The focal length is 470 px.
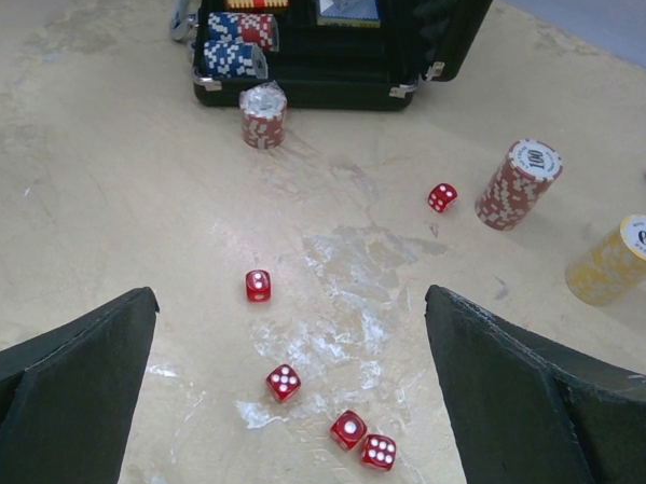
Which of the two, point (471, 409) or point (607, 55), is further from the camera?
point (607, 55)

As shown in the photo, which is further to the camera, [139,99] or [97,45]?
[97,45]

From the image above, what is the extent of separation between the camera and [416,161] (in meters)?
0.43

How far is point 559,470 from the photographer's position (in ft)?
0.26

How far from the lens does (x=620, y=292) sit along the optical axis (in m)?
0.35

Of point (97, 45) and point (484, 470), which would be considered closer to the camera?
point (484, 470)

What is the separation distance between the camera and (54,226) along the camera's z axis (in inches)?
13.89

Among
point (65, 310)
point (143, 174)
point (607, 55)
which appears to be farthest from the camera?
point (607, 55)

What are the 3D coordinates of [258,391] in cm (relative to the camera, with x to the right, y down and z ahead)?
(-4.3, 9.9, 30.8)

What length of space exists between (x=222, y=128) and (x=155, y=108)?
69 mm

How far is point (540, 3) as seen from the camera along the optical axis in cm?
58.7

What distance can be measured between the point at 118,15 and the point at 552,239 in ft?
1.62

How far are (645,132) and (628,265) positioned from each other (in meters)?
0.23

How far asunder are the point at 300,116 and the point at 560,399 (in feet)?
1.31

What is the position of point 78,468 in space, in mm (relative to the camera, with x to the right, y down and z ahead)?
(-50, 46, 91)

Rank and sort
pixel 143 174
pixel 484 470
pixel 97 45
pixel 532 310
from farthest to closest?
1. pixel 97 45
2. pixel 143 174
3. pixel 532 310
4. pixel 484 470

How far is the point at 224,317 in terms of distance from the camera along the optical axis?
33.2 centimetres

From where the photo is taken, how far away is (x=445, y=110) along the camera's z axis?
0.47m

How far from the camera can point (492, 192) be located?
382mm

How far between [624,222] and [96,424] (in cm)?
35.2

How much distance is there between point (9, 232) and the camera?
346 millimetres

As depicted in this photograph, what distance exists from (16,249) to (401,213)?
306mm

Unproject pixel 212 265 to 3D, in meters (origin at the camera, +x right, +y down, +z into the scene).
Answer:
(-0.084, 0.018, 0.352)
